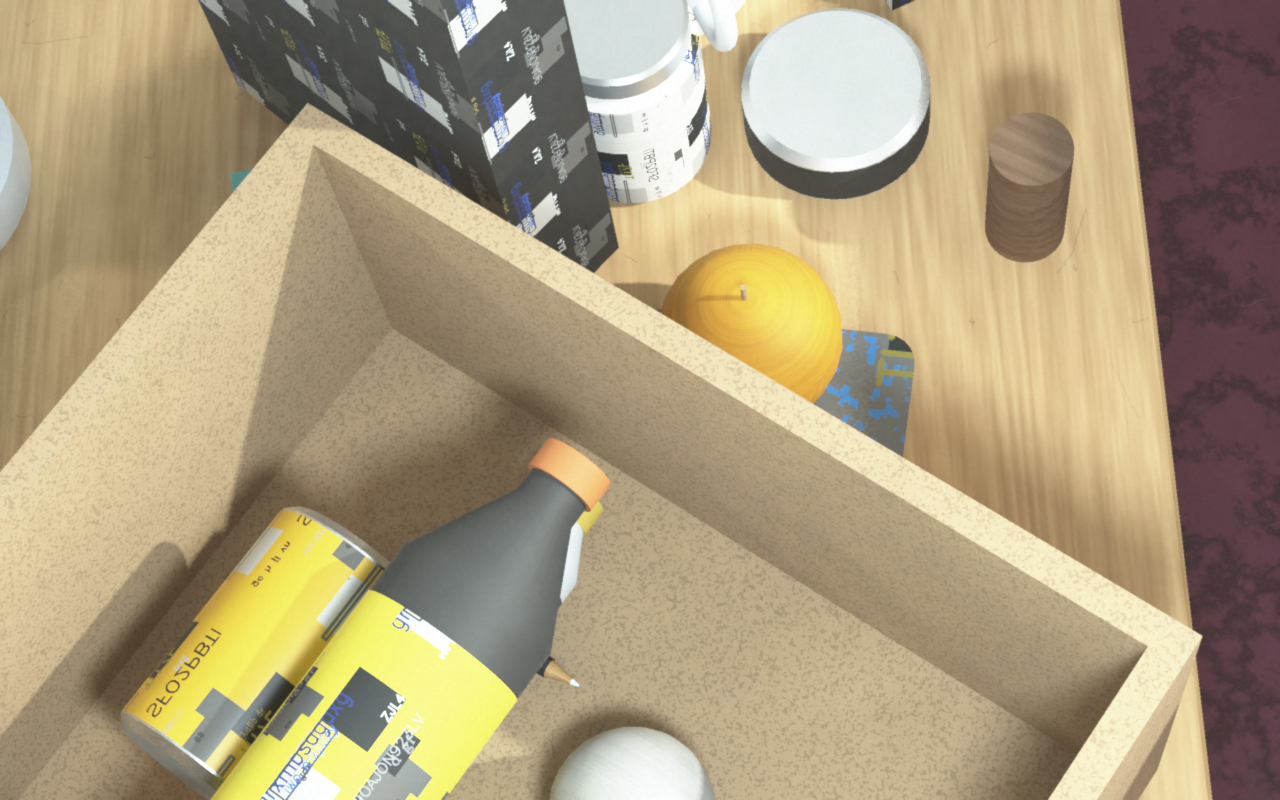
What's the depth to the bottle at <429, 652> (meters)?
That's 0.919 meters.
distance camera the jar at <642, 93>
[meters]
It's roughly 1.071 meters from the lens.
camera to the can at <836, 103> distance pls
[meters]
Roughly 1.127 meters from the viewpoint.
How far away does point <746, 713> sit from the point where this was shot (meters)?
1.048 meters.
How far back from the lens is point <1277, 84> (meters)?
The camera is 2.012 meters from point <1277, 84>.
